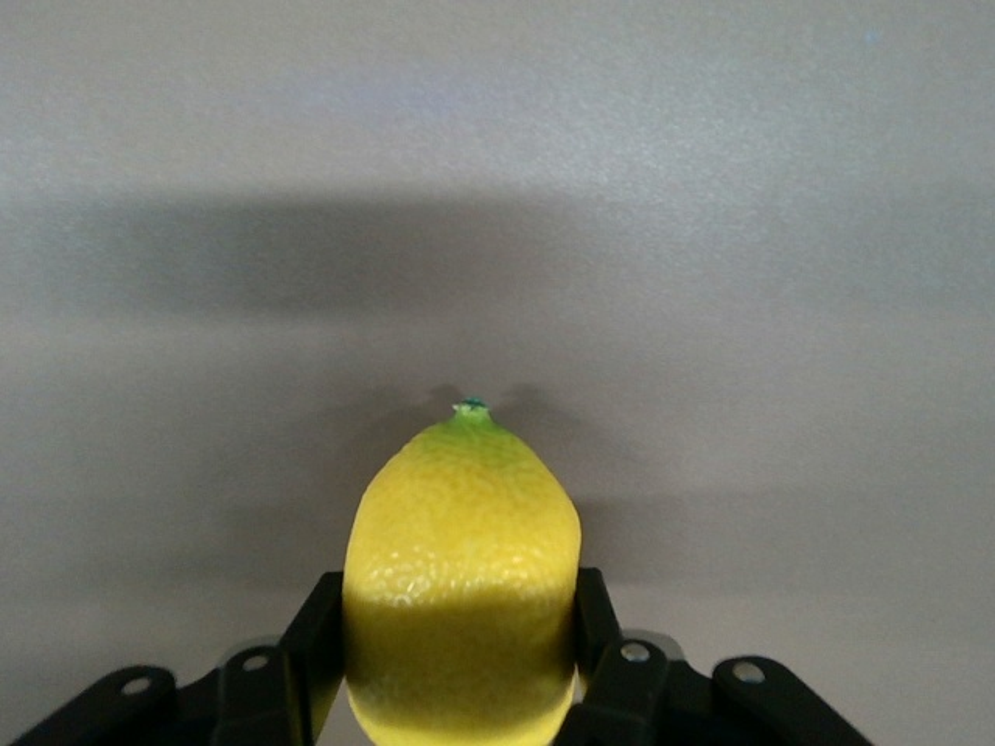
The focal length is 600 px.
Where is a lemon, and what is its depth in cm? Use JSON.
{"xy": [464, 543], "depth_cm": 12.7}
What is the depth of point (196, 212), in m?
0.155
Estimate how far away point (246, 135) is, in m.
0.150
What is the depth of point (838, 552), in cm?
17.9
